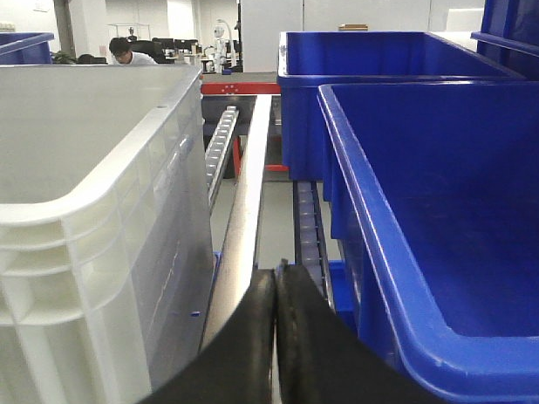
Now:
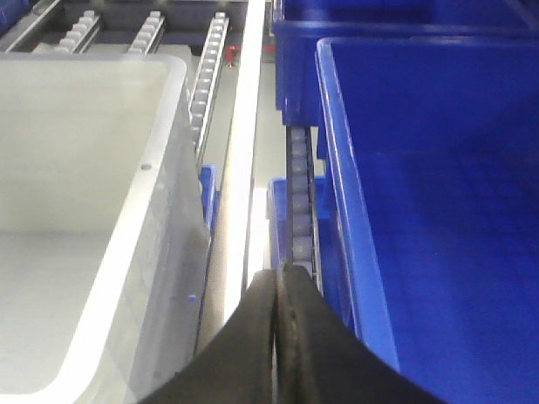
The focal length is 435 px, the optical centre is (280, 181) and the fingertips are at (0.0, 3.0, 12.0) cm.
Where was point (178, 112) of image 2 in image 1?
[192, 89]
